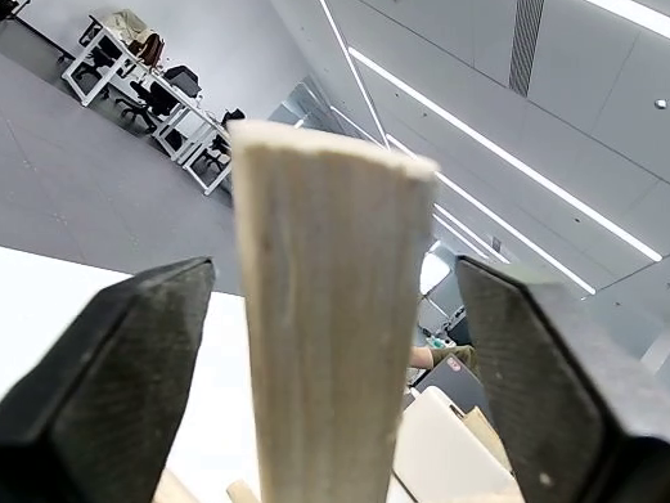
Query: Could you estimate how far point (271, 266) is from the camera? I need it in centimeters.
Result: 7.4 centimeters
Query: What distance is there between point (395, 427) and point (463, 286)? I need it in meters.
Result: 0.038 meters
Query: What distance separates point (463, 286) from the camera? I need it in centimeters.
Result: 9.4 centimeters
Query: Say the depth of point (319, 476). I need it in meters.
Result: 0.088 meters
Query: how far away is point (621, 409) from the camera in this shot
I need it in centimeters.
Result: 5.2 centimeters
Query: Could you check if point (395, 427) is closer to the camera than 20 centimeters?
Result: yes
